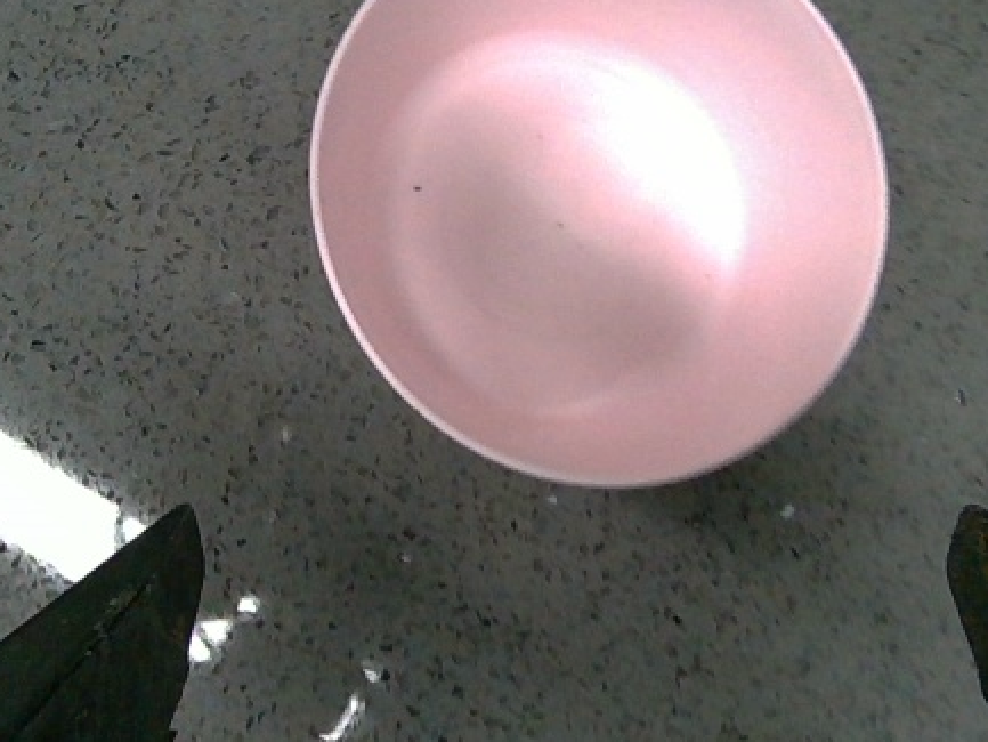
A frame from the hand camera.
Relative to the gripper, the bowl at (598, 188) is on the right.
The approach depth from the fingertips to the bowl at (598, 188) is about 14.0 centimeters.
